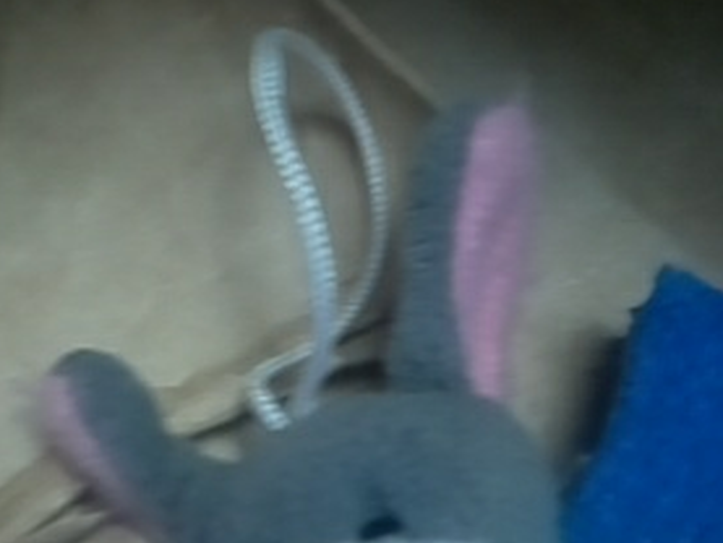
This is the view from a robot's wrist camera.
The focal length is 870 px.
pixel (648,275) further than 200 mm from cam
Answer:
no
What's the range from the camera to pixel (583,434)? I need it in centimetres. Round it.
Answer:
10
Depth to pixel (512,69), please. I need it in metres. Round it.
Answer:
0.11
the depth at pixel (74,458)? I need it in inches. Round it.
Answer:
3
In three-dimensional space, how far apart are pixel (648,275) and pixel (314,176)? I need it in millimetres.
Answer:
38
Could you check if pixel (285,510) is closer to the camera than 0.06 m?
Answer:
no
